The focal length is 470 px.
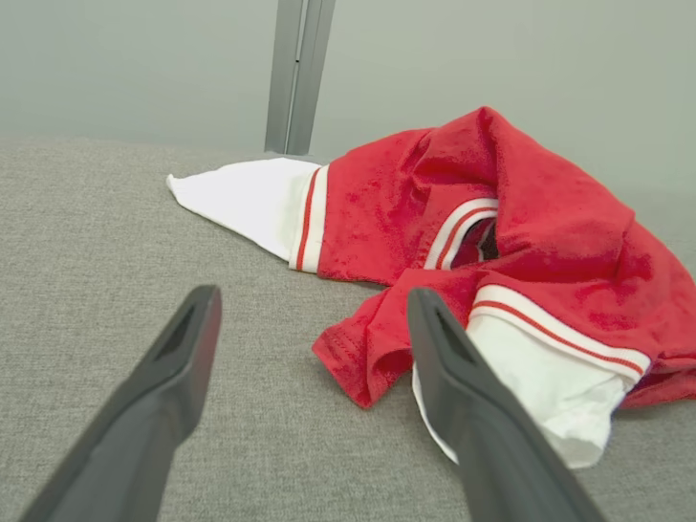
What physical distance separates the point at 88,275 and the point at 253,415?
12.2 centimetres

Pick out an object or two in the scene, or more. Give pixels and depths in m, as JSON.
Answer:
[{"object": "garment", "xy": [548, 264], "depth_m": 0.230}]

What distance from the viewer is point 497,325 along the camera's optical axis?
21.4cm

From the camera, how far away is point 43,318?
0.675 ft

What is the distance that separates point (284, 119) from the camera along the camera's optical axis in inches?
28.35

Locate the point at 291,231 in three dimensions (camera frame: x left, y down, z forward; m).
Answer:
(0.035, -0.018, 0.285)

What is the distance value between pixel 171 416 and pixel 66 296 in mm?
181

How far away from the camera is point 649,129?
86.8 cm

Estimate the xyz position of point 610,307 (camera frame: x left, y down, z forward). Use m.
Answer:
(-0.122, 0.022, 0.229)

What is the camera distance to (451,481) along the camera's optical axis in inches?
7.56

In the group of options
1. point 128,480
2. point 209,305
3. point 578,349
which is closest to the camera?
point 128,480

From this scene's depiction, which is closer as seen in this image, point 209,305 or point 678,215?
point 209,305

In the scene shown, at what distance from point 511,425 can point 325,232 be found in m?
0.212

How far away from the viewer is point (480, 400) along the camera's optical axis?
0.251 ft

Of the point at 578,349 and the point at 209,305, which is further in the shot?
the point at 578,349

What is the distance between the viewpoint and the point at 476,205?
25.3 centimetres

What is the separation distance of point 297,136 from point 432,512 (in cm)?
64.2

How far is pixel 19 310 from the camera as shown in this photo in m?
0.207
